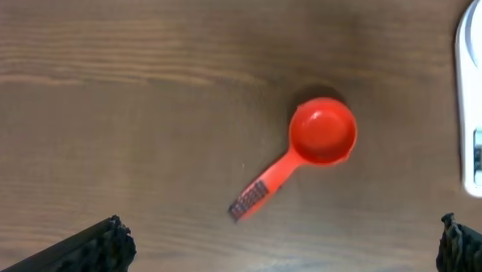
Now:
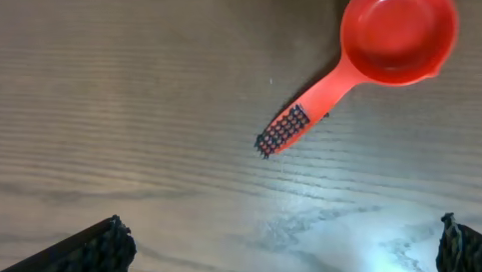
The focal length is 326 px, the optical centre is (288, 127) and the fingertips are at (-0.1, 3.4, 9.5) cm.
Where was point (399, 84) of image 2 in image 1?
[326, 164]
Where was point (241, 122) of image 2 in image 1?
[218, 194]
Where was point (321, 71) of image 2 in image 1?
[276, 158]
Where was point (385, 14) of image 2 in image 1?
[317, 124]
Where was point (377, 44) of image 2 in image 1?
[312, 141]
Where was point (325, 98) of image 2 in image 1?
[279, 175]
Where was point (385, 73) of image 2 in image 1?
[317, 158]
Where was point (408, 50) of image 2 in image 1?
[331, 145]
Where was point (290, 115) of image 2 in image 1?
[255, 188]
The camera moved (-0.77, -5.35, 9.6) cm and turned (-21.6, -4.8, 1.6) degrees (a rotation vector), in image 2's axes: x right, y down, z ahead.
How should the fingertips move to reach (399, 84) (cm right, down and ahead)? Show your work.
Same point in image 1: (326, 164)
Lens distortion: small
Corrected for the turn = (326, 164) rotated by (21.6, 4.8, -1.6) degrees = (355, 37)
Disparity in y = 37 - 84 = -47 px
Pixels from centre = 37 - 127 = -90 px
Depth = (focal length × move down - pixels from centre × move ahead) / disparity = (326 × (-5.35) - (-90) × 9.6) / (-47) = (-1744.1 - (-864)) / (-47) = -880.1 / (-47) = 18.7 cm
Right of the camera = (x - centre x) × depth / focal length = (399 - 288) × 18.7 / 326 = 6.4 cm
Down from the camera = (y - centre y) × depth / focal length = (84 - 127) × 18.7 / 326 = -2.5 cm
From the fingertips = (right, down, depth) - fingertips = (6.4, -2.5, 18.7) - (-0.1, 3.4, 9.5) = (6.5, -5.9, 9.2) cm
Is that point where the fingertips would close? no
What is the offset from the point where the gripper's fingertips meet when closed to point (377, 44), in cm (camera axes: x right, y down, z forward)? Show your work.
Same point in image 1: (312, 141)
Lens distortion: small
Corrected for the turn = (312, 141) rotated by (21.6, 4.8, -1.6) degrees = (341, 12)
Disparity in x = 341 - 377 = -36 px
Pixels from centre = 341 - 288 = 53 px
Depth = (focal length × move right - pixels from centre × move ahead) / disparity = (326 × (-0.77) - 53 × 9.6) / (-36) = (-251.02 - 508.8) / (-36) = -759.82 / (-36) = 21.1 cm
Right of the camera = (x - centre x) × depth / focal length = (377 - 288) × 21.1 / 326 = 5.8 cm
Down from the camera = (y - centre y) × depth / focal length = (44 - 127) × 21.1 / 326 = -5.4 cm
From the fingertips = (right, down, depth) - fingertips = (5.8, -5.4, 21.1) - (-0.1, 3.4, 9.5) = (5.9, -8.8, 11.6) cm
Is that point where the fingertips would close? no
